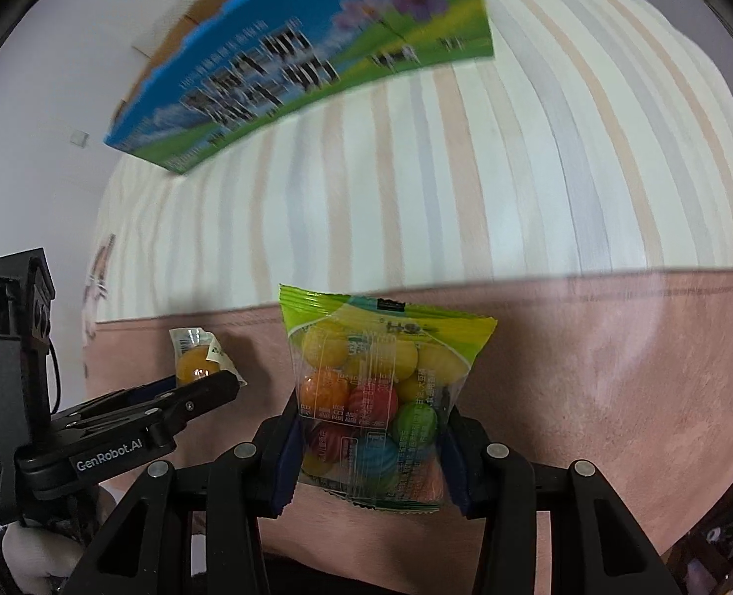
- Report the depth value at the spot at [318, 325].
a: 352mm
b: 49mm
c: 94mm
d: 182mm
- c
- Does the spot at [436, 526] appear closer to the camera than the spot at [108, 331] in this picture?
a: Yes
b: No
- a
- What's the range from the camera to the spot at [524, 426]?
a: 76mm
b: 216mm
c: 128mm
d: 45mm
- c
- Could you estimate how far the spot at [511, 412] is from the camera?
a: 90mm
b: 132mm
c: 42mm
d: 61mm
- b
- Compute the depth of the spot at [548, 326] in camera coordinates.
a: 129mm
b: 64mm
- a
